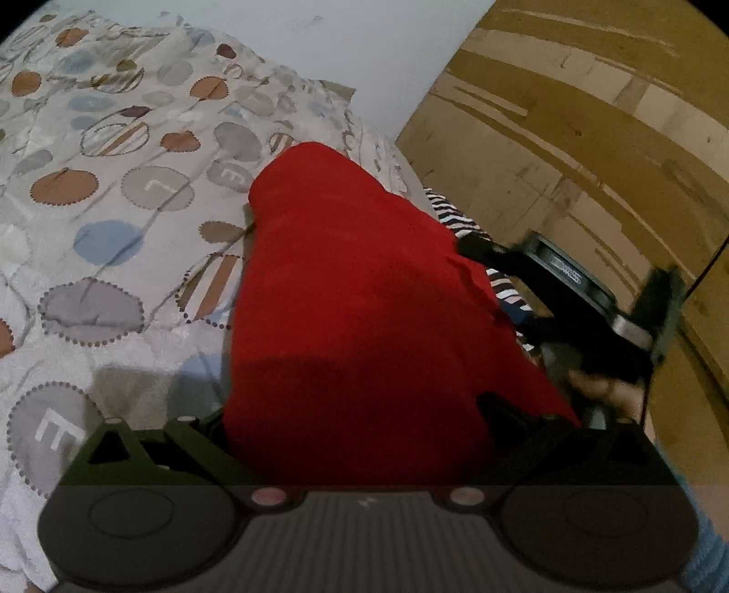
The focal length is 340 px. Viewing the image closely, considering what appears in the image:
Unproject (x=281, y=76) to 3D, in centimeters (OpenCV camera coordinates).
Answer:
(-17.1, -46.5, 51.6)

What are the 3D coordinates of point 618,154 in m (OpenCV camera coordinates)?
(0.629, -0.410, 0.607)

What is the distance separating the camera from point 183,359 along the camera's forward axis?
6.50 inches

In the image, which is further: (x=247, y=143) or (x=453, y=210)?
(x=453, y=210)

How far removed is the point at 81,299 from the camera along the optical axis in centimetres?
13.9

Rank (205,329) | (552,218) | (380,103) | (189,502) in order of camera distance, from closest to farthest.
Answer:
1. (189,502)
2. (205,329)
3. (552,218)
4. (380,103)

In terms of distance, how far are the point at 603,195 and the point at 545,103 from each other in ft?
1.282

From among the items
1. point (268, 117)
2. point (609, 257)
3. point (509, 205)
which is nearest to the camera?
point (268, 117)

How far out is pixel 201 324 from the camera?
18.6 centimetres

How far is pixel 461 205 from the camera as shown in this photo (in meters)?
1.057

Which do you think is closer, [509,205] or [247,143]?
[247,143]

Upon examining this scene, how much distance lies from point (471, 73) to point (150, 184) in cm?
135.8

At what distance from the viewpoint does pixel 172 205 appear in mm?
231

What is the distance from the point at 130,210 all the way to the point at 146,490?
0.764 ft

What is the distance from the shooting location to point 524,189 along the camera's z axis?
85.5 cm

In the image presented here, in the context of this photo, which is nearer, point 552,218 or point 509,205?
point 552,218

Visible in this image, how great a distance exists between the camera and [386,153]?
0.599 metres

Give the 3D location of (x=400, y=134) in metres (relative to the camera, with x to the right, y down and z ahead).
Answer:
(0.141, -0.851, 1.416)

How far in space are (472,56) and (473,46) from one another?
7.5 cm

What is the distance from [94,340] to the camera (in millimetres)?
134

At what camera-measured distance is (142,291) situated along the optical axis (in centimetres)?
17.2

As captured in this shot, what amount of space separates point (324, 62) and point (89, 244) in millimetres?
1349

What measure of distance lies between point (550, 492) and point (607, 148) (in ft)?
3.104
